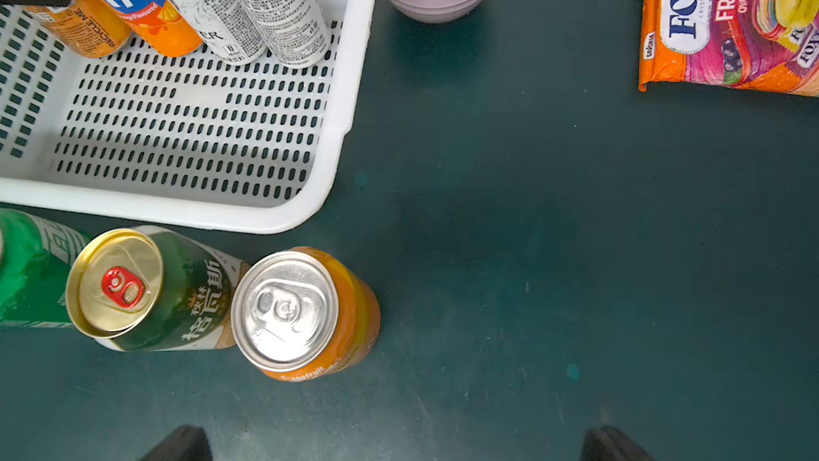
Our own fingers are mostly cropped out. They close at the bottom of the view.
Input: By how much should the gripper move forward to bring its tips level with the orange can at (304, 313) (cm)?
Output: 9.4 centimeters
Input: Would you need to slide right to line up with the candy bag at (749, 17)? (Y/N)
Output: Y
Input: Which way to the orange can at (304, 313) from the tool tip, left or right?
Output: left
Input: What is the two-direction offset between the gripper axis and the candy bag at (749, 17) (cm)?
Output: 28.6 centimeters to the right, then 9.0 centimeters up
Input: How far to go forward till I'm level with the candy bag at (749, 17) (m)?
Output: 0.288 meters
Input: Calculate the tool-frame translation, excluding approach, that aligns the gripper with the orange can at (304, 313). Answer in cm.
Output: 4.2 centimeters to the left, then 3.4 centimeters down
